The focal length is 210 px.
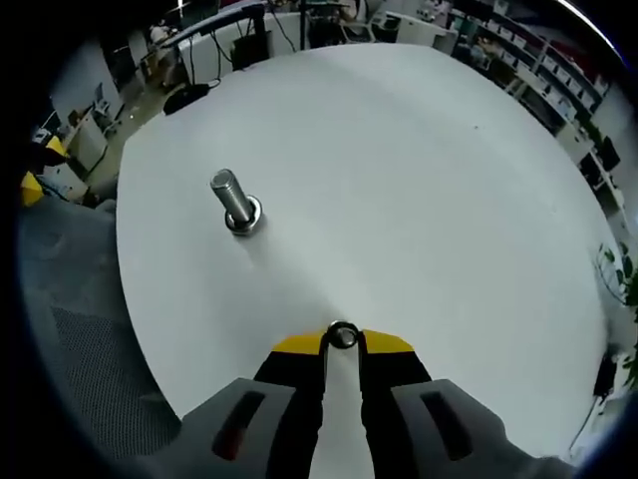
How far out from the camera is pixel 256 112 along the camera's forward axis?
0.874 feet

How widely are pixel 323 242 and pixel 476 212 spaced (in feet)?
0.602

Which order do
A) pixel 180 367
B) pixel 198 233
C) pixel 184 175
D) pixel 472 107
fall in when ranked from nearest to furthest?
1. pixel 180 367
2. pixel 198 233
3. pixel 184 175
4. pixel 472 107

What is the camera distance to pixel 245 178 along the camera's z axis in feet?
0.693

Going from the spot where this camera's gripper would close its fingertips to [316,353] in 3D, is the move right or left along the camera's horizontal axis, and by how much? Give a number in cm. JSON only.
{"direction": "left", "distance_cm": 1.9}

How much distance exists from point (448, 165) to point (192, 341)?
1.139 ft

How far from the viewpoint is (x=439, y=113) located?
29.3 cm

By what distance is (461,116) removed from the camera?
11.87 inches

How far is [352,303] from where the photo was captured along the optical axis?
16.5 cm

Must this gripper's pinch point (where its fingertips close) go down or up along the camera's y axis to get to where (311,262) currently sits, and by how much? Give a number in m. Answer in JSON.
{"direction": "up", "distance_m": 0.035}

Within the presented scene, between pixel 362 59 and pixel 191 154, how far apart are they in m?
0.462

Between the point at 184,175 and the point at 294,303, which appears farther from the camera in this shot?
the point at 184,175

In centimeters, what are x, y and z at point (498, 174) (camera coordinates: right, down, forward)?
(25.8, -10.2, 24.4)

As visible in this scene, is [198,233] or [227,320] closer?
[227,320]

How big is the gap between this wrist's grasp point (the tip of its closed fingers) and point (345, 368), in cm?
4.8

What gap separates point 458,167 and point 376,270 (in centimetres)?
19.0

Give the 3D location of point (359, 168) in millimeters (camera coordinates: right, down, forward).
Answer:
(28, -78, 222)

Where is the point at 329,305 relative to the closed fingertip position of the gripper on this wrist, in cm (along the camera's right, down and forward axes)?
(-1.5, -0.2, 3.6)

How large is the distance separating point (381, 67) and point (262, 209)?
45.4cm

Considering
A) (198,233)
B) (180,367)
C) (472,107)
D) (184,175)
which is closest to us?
(180,367)

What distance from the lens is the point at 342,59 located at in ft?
1.249

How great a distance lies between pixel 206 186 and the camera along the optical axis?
20.6cm

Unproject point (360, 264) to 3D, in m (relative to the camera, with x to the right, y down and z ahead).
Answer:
(0.023, 0.022, 0.178)

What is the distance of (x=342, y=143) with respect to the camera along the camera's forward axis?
23.8 cm

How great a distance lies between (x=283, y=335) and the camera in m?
0.152

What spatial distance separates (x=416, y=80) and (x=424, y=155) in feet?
0.937
